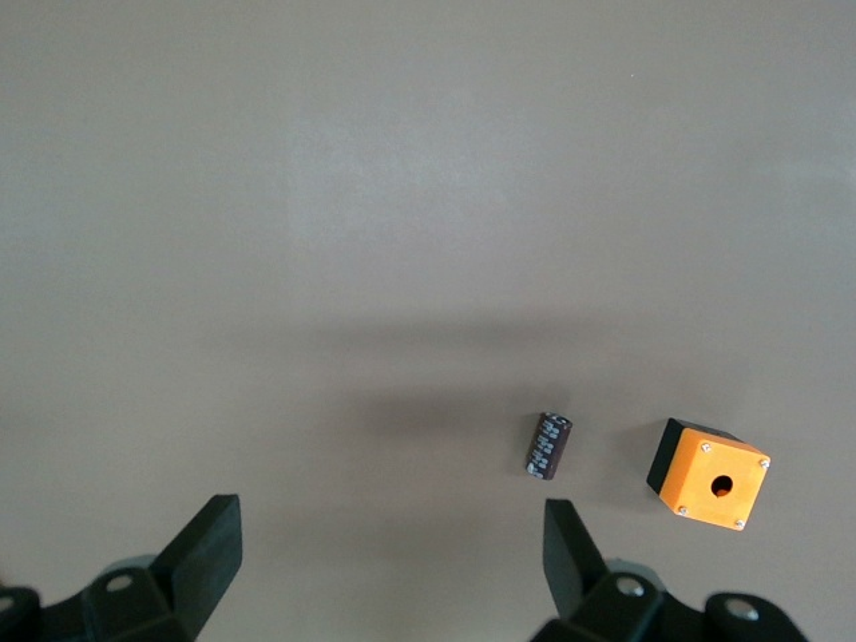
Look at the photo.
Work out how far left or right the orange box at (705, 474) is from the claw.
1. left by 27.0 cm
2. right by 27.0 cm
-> 2
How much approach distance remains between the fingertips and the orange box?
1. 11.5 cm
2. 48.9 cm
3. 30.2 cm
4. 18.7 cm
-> 3
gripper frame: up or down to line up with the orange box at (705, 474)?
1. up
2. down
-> 2
